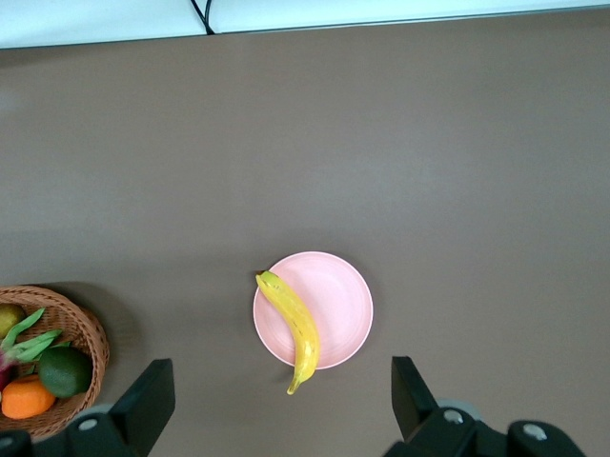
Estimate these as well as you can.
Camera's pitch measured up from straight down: 3 deg
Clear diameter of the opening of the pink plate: 183 millimeters
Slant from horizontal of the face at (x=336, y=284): 4 deg
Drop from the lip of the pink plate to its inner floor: 16 millimeters
